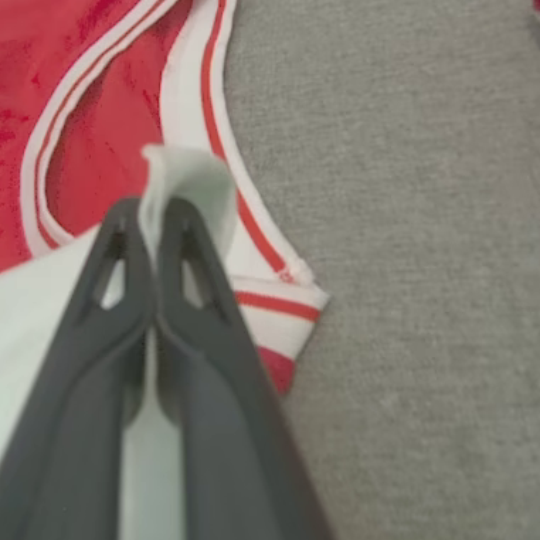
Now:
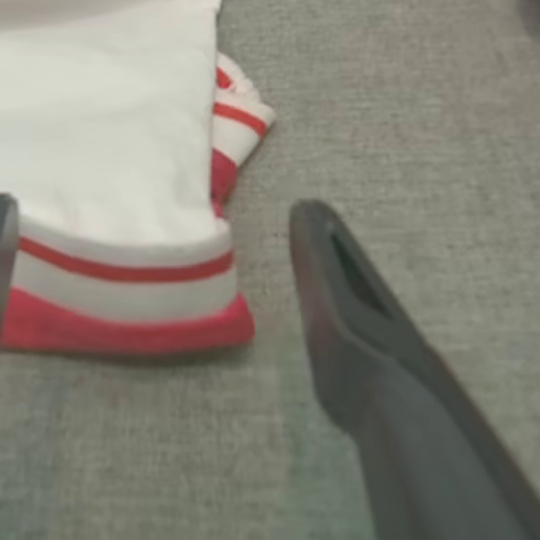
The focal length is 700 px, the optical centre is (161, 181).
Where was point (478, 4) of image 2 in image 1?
[526, 150]
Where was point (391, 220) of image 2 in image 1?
[443, 412]
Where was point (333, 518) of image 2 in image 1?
out of view
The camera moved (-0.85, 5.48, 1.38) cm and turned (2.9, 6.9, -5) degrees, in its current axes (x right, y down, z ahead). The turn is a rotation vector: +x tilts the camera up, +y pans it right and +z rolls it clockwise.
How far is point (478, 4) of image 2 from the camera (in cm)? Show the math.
In image 1: (526, 150)
Lens distortion: small
With the camera's turn undone = (526, 150) rotated by (-2.9, -6.9, 5) degrees = (424, 213)
Shift in y = 213 − 4 = 209 px
Pixels from centre = 213 − 181 = 32 px
Depth = (focal length × move down − pixels from centre × move ahead) ÷ shift = (700 × 5.48 − 32 × 1.38) ÷ 209 = (3836 − 44.16) ÷ 209 = 3791.84 ÷ 209 = 18.1 cm
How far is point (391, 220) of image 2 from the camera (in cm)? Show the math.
In image 1: (443, 412)
Lens distortion: small
With the camera's turn undone = (443, 412) rotated by (-2.9, -6.9, 5) degrees = (332, 462)
Shift in y = 462 − 220 = 242 px
Pixels from centre = 462 − 181 = 281 px
Depth = (focal length × move down − pixels from centre × move ahead) ÷ shift = (700 × 5.48 − 281 × 1.38) ÷ 242 = (3836 − 387.78) ÷ 242 = 3448.22 ÷ 242 = 14.2 cm
